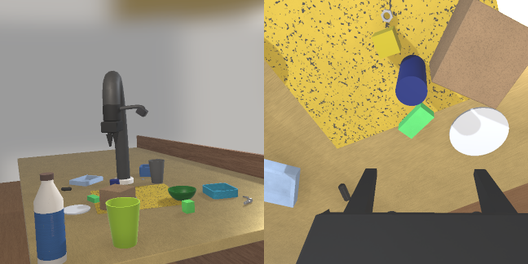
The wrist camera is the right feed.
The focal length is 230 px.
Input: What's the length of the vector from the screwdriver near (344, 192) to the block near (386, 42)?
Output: 30.7 cm
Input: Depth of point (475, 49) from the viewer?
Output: 22.7 cm
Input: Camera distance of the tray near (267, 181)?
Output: 47.2 cm
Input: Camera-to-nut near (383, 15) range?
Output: 27.5 cm
